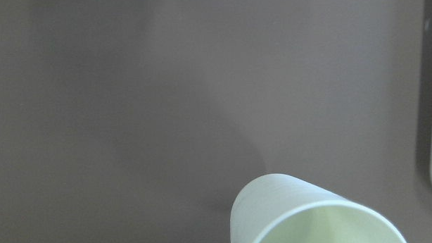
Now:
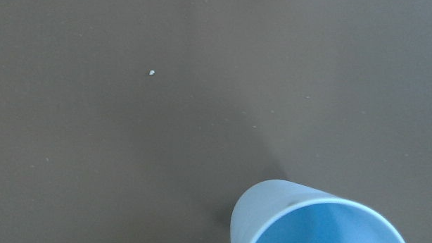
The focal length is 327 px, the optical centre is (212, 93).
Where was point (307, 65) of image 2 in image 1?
out of view
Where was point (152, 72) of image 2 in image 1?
out of view
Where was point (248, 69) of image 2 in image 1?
out of view
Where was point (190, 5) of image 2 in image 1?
out of view
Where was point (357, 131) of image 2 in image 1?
out of view
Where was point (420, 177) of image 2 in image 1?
out of view
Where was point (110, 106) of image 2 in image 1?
out of view
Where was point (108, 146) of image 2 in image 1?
out of view
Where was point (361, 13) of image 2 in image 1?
out of view
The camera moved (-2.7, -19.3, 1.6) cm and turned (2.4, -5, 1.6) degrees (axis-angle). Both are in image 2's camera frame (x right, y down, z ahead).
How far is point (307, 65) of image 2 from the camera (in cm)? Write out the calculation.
In image 1: out of view, so can't triangulate
Estimated depth ≈ 23.1 cm
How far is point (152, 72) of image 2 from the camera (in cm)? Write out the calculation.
In image 1: out of view, so can't triangulate
Estimated depth ≈ 22.9 cm
